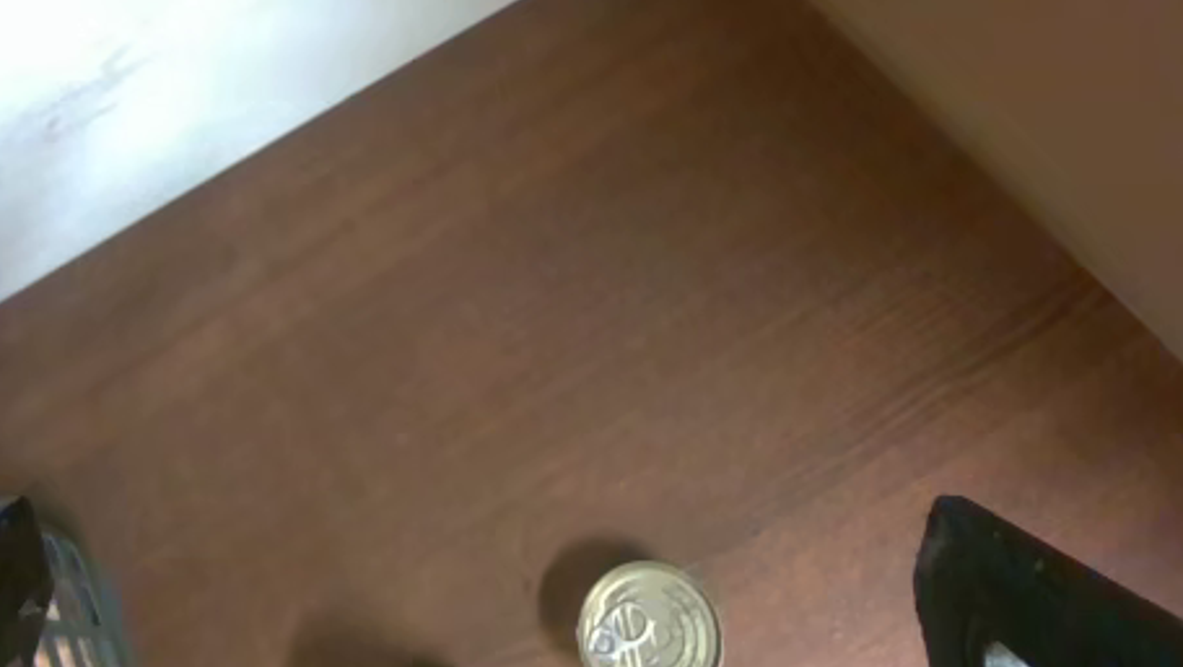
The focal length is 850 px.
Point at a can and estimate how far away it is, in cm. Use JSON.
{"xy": [647, 626], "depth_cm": 44.4}
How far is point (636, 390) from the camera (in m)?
0.529
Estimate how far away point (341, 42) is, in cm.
61.5
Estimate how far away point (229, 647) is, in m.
0.507
